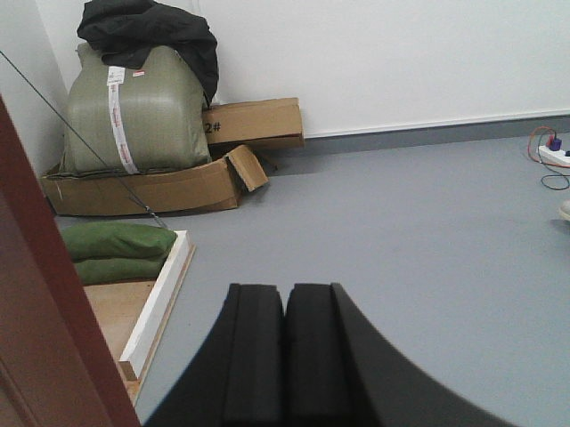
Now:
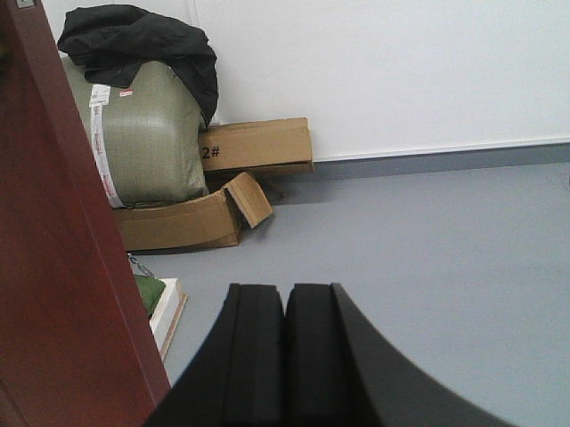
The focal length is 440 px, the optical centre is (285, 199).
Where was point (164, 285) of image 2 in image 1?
[176, 235]
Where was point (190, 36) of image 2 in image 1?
[193, 23]
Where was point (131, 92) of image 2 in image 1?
[143, 73]
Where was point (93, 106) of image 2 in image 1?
[110, 84]
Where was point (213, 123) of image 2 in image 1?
[214, 103]
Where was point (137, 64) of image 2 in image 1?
[147, 48]
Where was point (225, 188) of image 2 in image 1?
[226, 156]
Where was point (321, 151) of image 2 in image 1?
[310, 128]
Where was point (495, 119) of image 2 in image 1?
[463, 98]
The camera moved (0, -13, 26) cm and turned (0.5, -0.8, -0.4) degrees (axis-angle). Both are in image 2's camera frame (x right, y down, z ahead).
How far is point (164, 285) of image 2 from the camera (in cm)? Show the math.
In image 1: (176, 235)
Lens distortion: small
Without the rotation = (176, 235) rotated by (-0.5, 0.8, 0.4) degrees = (182, 238)
Parallax in y = 238 − 285 = -47 px
Pixels from centre = 238 − 199 = 39 px
Depth = (focal length × move down − pixels from centre × move ahead) ÷ parallax = (440 × (-13) − 39 × 26) ÷ (-47) = (-5720 − 1014) ÷ (-47) = -6734 ÷ (-47) = 143.3 cm
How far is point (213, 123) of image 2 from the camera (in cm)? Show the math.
In image 1: (214, 103)
Lens distortion: small
Without the rotation = (214, 103) rotated by (-0.5, 0.8, 0.4) degrees = (221, 107)
Parallax in y = 107 − 123 = -16 px
Pixels from centre = 107 − 199 = -92 px
Depth = (focal length × move down − pixels from centre × move ahead) ÷ parallax = (440 × (-13) − (-92) × 26) ÷ (-16) = (-5720 − (-2392)) ÷ (-16) = -3328 ÷ (-16) = 208.0 cm
